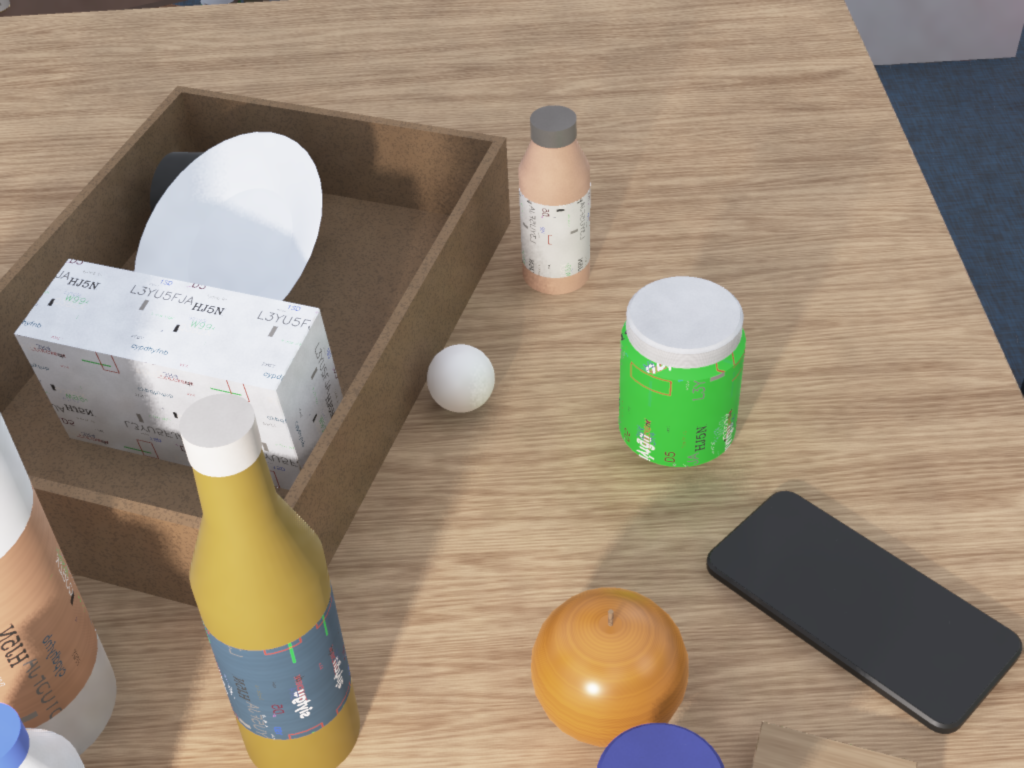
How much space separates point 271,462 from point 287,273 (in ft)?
0.414

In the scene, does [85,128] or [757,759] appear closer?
[757,759]

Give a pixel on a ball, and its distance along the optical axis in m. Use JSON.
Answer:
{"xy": [460, 378], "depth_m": 0.825}

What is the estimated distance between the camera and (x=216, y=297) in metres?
0.779

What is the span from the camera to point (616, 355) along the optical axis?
88.7cm

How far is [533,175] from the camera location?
87.2 centimetres

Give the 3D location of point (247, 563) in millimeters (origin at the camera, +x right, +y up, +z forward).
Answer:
(-112, -76, 566)

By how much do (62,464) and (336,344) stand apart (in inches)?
7.52

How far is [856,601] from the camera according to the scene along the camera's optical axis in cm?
73.0

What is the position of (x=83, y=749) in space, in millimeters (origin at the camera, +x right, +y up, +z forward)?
(-220, -188, 690)

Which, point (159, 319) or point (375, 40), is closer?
point (159, 319)

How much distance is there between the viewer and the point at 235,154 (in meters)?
0.902

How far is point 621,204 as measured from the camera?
3.292 feet

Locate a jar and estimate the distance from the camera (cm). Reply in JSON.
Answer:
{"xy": [681, 371], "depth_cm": 75.6}

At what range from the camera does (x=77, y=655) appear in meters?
0.661

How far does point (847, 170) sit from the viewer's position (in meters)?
1.023

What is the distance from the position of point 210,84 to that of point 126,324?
43.7 cm

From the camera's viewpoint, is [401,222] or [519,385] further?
[401,222]

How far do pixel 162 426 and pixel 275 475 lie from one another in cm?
7.3
